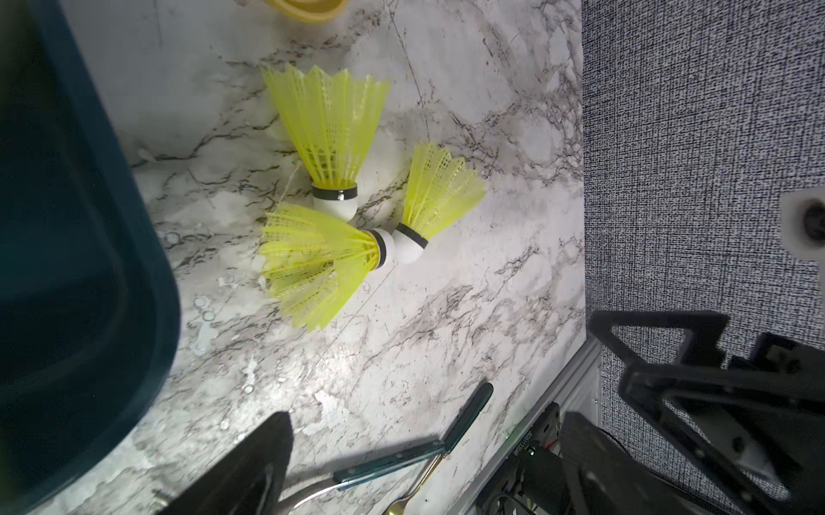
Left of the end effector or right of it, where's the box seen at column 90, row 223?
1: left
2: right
1: left
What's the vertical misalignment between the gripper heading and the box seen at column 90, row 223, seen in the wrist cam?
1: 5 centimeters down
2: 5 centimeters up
2: 5 centimeters up
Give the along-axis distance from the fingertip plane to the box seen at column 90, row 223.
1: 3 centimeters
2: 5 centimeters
2: 5 centimeters
